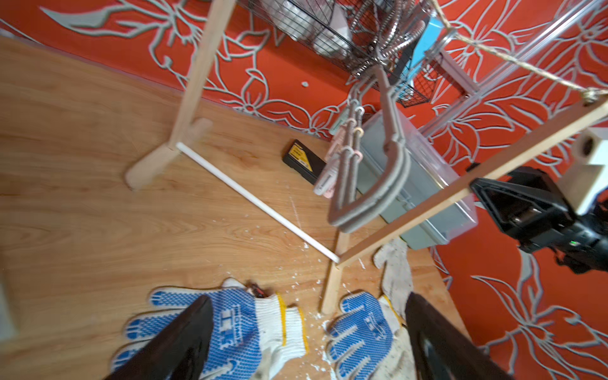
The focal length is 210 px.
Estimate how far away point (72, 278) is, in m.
0.267
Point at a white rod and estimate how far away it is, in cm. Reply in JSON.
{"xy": [191, 153], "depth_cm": 42.6}
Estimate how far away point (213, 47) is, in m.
0.273
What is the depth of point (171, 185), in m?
0.392
